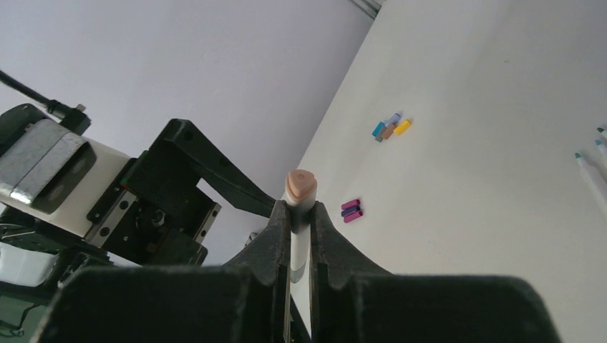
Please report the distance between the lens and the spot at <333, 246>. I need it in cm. approx. 9.1 centimeters
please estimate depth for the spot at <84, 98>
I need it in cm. approx. 69.6 centimeters
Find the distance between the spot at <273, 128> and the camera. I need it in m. approx. 0.855 meters
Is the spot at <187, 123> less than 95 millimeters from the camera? no
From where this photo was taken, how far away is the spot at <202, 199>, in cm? approx. 26.3 centimeters
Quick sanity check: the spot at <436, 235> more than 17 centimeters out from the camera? yes
